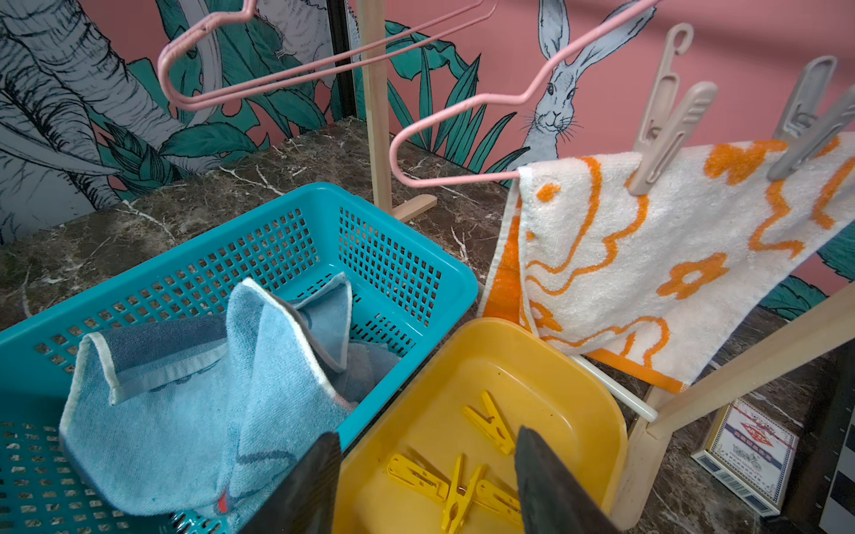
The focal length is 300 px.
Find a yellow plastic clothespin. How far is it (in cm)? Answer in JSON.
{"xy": [402, 468], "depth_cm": 25.8}
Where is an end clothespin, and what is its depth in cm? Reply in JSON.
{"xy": [666, 130], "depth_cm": 15.9}
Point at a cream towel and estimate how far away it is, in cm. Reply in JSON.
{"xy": [633, 281], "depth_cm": 23.3}
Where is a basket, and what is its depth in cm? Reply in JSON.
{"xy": [319, 232], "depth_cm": 40.7}
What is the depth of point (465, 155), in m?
0.674
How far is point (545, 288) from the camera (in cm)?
24.0
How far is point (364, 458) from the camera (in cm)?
23.5
